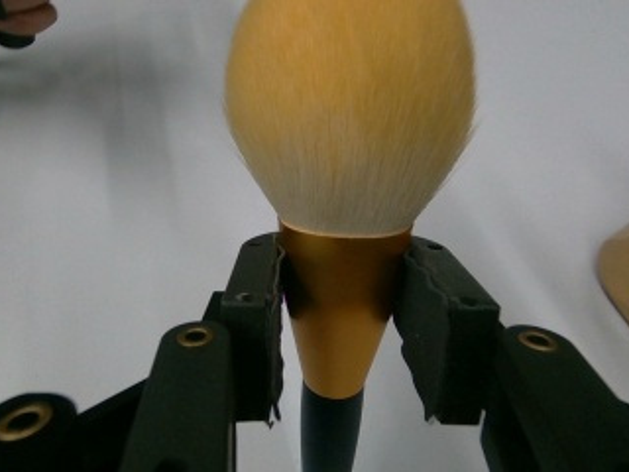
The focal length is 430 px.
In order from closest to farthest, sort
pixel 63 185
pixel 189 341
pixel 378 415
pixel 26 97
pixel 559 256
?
pixel 189 341, pixel 378 415, pixel 559 256, pixel 63 185, pixel 26 97

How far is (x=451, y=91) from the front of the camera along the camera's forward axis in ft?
0.221

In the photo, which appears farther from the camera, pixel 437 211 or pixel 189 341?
pixel 437 211

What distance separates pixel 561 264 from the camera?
223mm

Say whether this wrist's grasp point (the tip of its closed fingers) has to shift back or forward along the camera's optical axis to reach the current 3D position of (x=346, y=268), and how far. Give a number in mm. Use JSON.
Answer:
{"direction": "back", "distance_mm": 29}

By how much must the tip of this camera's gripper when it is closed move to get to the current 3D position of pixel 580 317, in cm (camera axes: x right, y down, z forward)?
(12.2, 3.2, 9.5)

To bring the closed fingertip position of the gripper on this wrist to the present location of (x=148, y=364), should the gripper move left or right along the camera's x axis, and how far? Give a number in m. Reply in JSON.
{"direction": "left", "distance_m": 0.085}

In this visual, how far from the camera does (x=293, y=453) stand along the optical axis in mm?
180

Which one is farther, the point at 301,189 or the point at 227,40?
the point at 227,40

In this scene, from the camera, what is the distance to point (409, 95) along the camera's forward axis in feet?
0.214

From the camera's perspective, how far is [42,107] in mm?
309

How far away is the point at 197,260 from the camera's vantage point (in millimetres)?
234

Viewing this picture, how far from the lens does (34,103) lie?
31.2 centimetres

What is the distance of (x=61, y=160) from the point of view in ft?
0.916

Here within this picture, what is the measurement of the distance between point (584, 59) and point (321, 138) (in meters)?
0.327

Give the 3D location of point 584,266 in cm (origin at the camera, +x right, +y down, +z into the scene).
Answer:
(13.7, 1.6, 22.2)

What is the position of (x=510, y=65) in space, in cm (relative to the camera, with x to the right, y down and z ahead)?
(14.0, -12.2, 31.0)

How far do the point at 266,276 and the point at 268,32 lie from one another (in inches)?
1.58

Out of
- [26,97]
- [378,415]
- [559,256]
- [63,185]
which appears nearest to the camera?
[378,415]

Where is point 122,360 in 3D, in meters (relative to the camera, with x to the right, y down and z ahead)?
(-0.094, 0.061, 0.205)

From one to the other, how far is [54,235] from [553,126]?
31.5cm

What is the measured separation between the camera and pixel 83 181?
26.8 centimetres

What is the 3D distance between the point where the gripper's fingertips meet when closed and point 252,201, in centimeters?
15.0

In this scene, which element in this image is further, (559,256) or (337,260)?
(559,256)

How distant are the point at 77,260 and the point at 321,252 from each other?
0.206 metres
